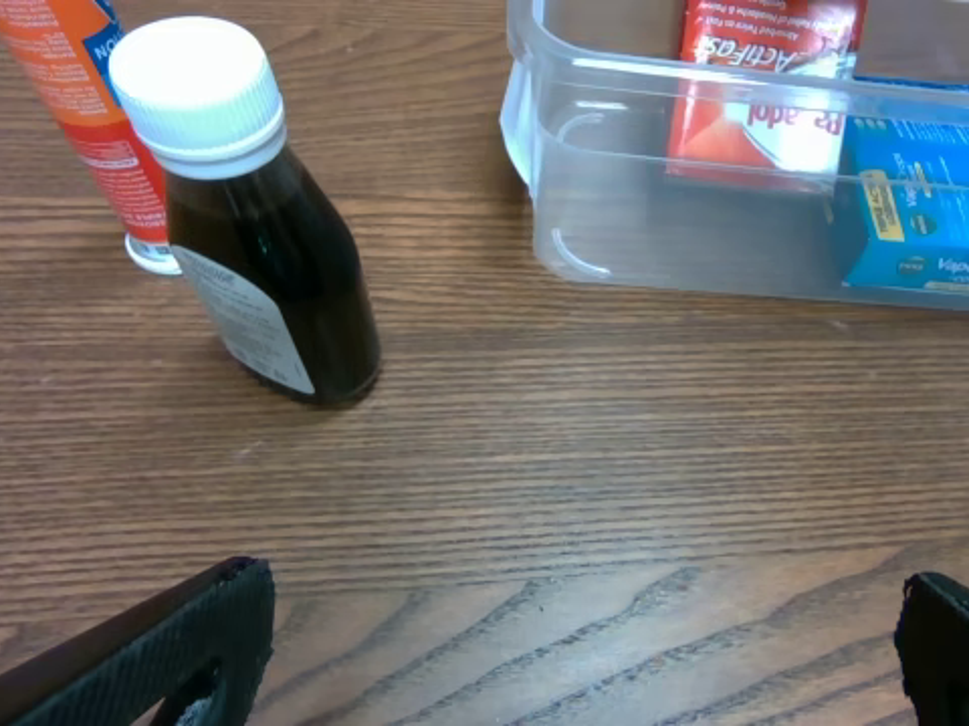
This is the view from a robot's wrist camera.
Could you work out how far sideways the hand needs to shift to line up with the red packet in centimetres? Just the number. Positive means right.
+8.0
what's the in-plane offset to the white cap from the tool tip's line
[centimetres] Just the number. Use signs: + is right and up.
[-7.6, +6.7]
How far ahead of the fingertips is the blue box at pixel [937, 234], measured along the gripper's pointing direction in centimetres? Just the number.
16.2
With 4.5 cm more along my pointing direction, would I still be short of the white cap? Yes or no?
yes
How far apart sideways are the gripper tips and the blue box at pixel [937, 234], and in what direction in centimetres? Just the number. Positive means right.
+12.8
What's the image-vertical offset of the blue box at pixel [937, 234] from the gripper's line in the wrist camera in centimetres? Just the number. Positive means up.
+1.1
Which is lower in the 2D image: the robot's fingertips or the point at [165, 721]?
the point at [165, 721]
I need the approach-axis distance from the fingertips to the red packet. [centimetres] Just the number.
21.7
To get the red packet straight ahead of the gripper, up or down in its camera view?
up
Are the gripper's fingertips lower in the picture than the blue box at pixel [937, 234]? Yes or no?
yes
